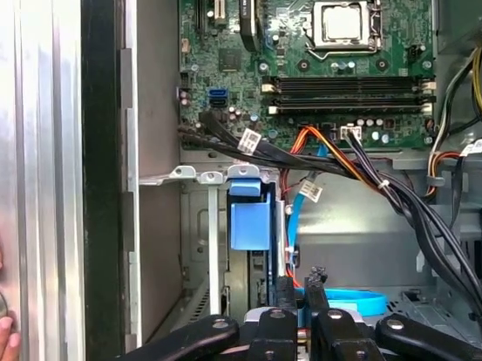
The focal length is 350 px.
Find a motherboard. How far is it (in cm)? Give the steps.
Location: (302, 34)
Edges: (179, 45), (431, 45)
Apparent size = 431 - 179 = 252 px
True size: about 24.2 cm
Distance = focal length * true size / apparent size = 350 * 24.2 / 252 = 33.6 cm
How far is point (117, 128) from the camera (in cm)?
17.7
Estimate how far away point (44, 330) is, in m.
0.353
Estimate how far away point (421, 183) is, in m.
0.340
